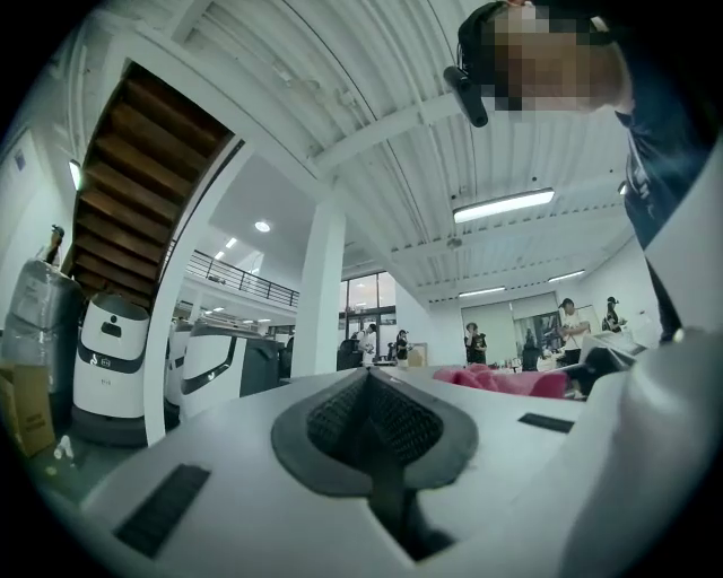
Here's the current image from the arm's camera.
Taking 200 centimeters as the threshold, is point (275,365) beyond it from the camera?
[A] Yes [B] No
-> B
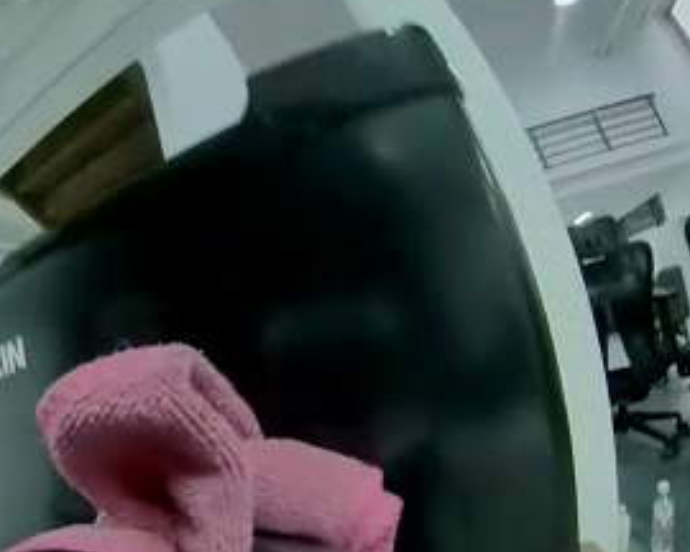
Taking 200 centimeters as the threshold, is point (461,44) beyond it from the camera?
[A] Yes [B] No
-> B
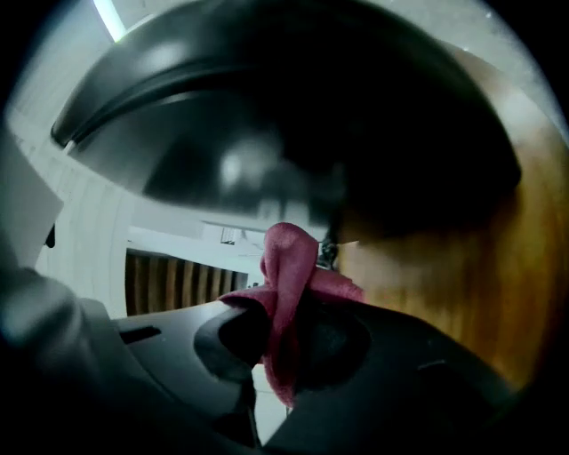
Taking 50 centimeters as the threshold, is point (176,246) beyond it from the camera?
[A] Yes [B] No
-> A
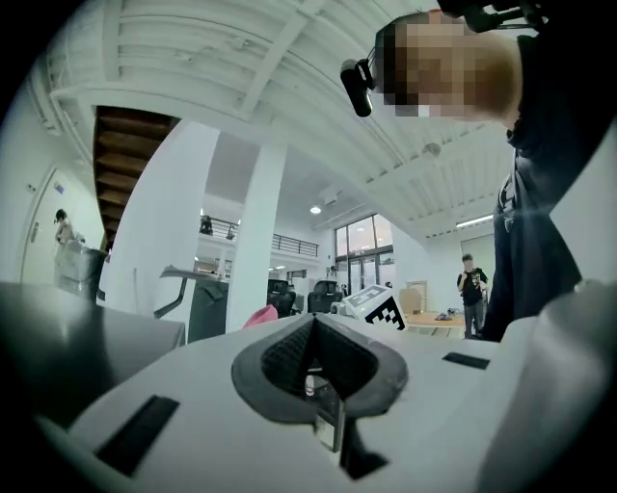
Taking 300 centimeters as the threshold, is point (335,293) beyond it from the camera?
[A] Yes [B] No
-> B
